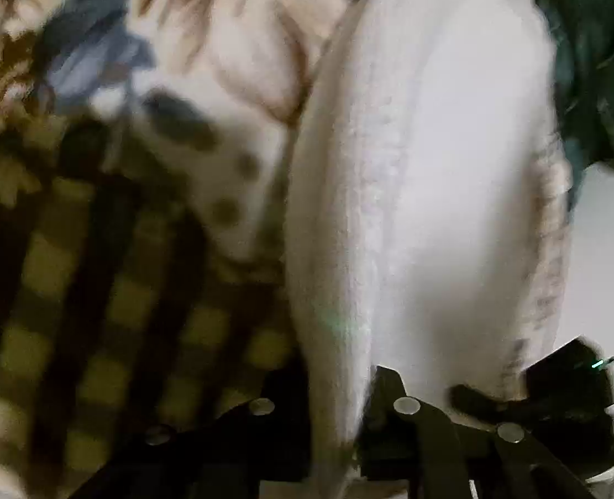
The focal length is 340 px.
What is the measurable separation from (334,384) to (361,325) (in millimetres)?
17

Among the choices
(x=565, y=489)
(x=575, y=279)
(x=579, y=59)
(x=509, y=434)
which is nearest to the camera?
(x=565, y=489)

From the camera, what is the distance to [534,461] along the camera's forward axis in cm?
4.9

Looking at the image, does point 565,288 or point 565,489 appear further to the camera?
point 565,288

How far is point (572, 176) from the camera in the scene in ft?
1.93

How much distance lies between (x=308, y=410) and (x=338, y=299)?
30 millimetres

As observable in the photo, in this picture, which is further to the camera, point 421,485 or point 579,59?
point 579,59

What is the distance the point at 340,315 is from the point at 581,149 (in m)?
0.81

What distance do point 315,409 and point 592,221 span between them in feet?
3.14

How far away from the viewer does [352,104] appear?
95 millimetres

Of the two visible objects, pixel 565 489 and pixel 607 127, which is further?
pixel 607 127

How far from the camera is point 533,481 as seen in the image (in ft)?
0.14

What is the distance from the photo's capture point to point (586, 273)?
2.069 ft

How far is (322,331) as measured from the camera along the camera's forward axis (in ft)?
0.28

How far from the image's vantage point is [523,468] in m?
0.05

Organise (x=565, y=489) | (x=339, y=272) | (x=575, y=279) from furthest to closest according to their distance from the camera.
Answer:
(x=575, y=279), (x=339, y=272), (x=565, y=489)

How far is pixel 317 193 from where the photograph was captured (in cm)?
9.4

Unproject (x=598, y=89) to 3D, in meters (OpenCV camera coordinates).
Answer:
(0.667, -0.379, 0.500)

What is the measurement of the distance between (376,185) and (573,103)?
74.2 centimetres

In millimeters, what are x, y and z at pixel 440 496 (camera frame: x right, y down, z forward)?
(23, 44, 45)

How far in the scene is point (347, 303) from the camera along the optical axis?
3.40 inches

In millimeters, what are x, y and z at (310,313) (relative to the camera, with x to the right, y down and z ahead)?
(1, 17, 91)
